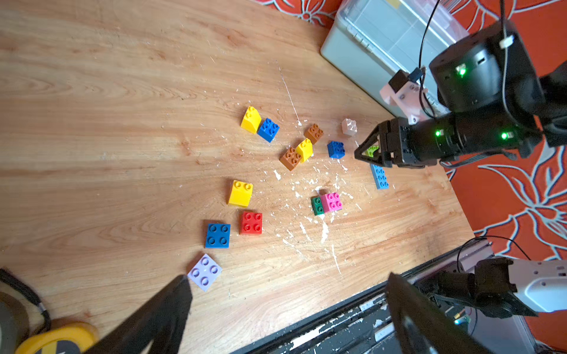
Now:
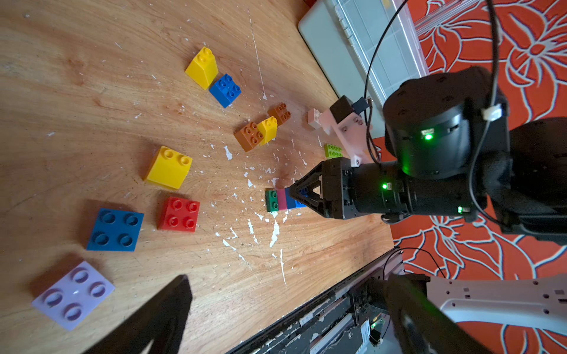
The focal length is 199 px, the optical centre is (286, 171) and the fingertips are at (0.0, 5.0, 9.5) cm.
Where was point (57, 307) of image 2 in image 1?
[197, 277]
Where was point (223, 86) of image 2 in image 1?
[265, 128]
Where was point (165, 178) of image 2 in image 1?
[239, 200]
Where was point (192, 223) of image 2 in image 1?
[259, 228]
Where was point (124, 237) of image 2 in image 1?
[222, 239]
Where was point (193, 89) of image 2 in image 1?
[247, 136]
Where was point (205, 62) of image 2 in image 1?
[251, 117]
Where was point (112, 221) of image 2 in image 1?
[215, 230]
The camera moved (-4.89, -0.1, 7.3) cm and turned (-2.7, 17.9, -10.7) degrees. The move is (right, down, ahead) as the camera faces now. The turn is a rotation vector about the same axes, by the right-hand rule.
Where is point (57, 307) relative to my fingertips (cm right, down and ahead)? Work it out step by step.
Match in image 1: (197, 277)
Lens distortion: small, but non-square pixels can throw off triangulation
Estimated depth ≈ 13.6 cm
Right of the camera ≈ -15.7 cm
Down from the camera ≈ 8.7 cm
From the fingertips = (right, down, depth) − fingertips = (-15.7, 8.7, 13.6) − (0.0, 5.0, 9.5) = (-15.7, 3.7, 4.1) cm
Would closing now pinch that exact spot? no
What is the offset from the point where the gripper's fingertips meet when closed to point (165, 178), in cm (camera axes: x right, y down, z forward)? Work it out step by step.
Match in image 1: (239, 200)
Lens distortion: small
With the camera's turn undone = (239, 200) rotated by (2.7, -17.9, 10.7) degrees = (162, 177)
Shift in x = 162 − 165 = -3 px, too small to triangulate
Estimated depth ≈ 20.5 cm
Right of the camera = (x − centre x) × depth / focal length = (165 − 286) × 20.5 / 199 = -12.5 cm
Down from the camera = (y − centre y) × depth / focal length = (178 − 171) × 20.5 / 199 = 0.7 cm
From the fingertips = (right, down, depth) − fingertips = (-12.5, 0.7, 20.5) − (0.0, 5.0, 9.5) = (-12.5, -4.3, 11.0) cm
Would closing now pinch that exact spot? no
